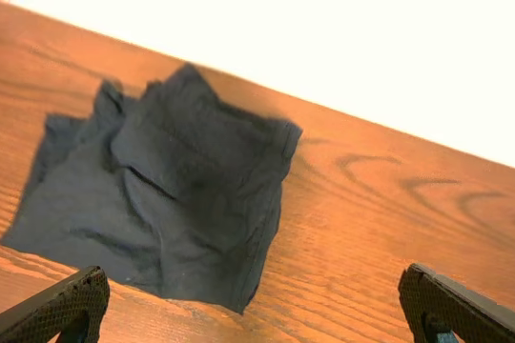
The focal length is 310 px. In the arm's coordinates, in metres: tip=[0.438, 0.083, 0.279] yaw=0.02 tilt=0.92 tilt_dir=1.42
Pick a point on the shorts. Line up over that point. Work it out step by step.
Shorts: pixel (167, 181)
Going straight down, the gripper lands at: (198, 308)
Gap right in the picture ≈ -0.049 m
Gap up in the picture ≈ 0.133 m
Picture right, in the arm's axes = (cos(yaw), sin(yaw)) = (cos(0.02), sin(0.02)) = (1.000, 0.020)
Picture up, in the arm's axes = (-sin(yaw), cos(yaw)) = (-0.020, 1.000)
Move = gap right · picture right + gap up · picture up = -0.049 · (1.000, 0.020) + 0.133 · (-0.020, 1.000) = (-0.052, 0.132) m
Goal = tip + move = (0.438, 0.083) + (-0.052, 0.132) = (0.386, 0.215) m
Distance to move = √((-0.052)² + 0.132²) = 0.142 m
Lined up before the move (within 0.02 m)? 0.142 ≥ 0.02, so no
